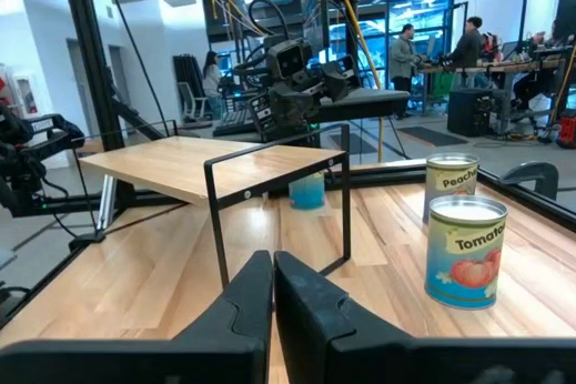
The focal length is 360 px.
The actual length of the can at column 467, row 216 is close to 0.115 m.
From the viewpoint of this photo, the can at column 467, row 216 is 0.342 m away.
